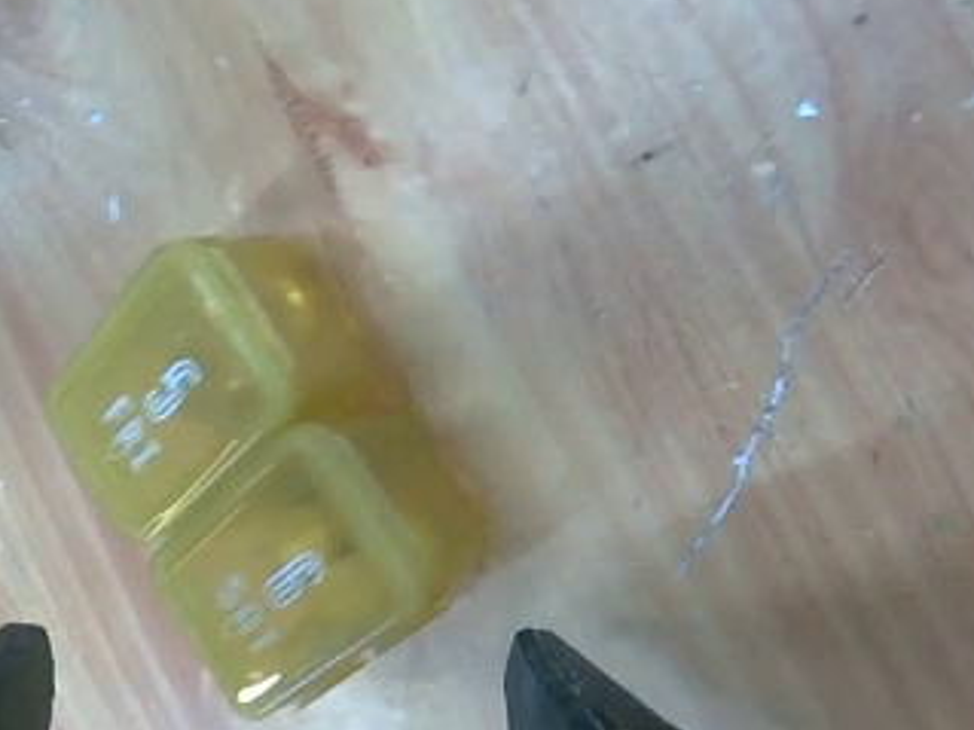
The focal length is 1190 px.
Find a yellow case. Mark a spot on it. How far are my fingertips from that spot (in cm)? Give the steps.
Where the fingertips would meet: pixel (275, 662), depth: about 14.9 cm
Yellow case: pixel (261, 481), depth: about 15.4 cm
Ahead = object depth - fingertip depth = 15.4 - 14.9 = 0.5 cm
Right of the fingertips: about -0.2 cm
Down from the fingertips: about -2.3 cm
Total distance = sqrt(ahead^2 + right^2 + down^2) = sqrt(0.5^2 + (-0.2)^2 + (-2.3)^2) = 2.4 cm
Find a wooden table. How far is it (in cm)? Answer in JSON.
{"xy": [828, 148], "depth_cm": 12.4}
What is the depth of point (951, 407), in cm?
12.4
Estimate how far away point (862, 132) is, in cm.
12.2
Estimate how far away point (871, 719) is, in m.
0.139
